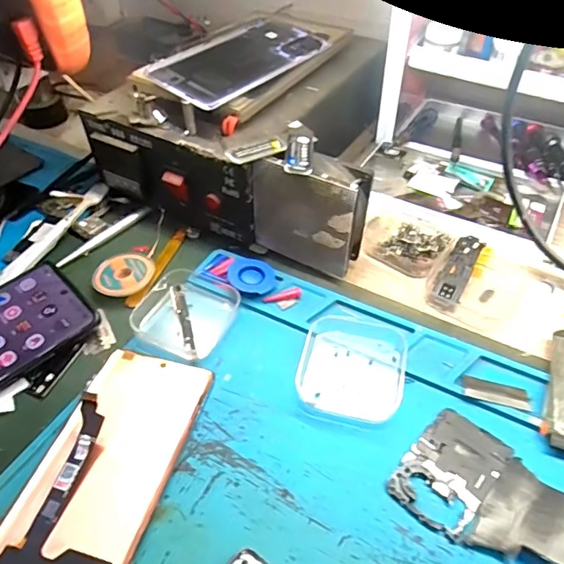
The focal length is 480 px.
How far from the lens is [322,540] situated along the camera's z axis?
0.24 metres

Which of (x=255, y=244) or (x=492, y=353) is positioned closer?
(x=492, y=353)

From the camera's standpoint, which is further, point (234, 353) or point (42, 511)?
point (234, 353)

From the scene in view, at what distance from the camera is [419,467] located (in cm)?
26.2

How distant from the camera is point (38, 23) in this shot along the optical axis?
0.956ft

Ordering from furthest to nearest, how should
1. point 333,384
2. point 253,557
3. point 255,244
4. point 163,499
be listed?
point 255,244 > point 333,384 > point 163,499 > point 253,557

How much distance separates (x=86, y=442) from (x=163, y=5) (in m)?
0.71

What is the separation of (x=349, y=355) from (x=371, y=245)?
0.395 feet

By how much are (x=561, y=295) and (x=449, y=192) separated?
135 millimetres

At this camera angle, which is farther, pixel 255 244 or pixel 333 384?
pixel 255 244

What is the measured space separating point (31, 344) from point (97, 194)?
0.16 m

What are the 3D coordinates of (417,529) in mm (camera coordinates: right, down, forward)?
(69, 126, 242)

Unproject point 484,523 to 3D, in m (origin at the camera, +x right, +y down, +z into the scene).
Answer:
(0.102, 0.122, 0.241)

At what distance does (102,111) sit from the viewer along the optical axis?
373 millimetres

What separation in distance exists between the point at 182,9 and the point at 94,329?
2.143 feet

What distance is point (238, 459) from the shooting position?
270 millimetres

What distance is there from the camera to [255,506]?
9.96 inches

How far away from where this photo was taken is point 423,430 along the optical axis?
10.92 inches

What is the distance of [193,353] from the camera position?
12.46 inches

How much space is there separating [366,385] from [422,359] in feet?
0.14

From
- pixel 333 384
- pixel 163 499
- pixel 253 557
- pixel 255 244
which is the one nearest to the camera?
pixel 253 557

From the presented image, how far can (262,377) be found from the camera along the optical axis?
308 millimetres

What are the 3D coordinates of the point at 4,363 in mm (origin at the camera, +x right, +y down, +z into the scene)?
(-177, 52, 304)
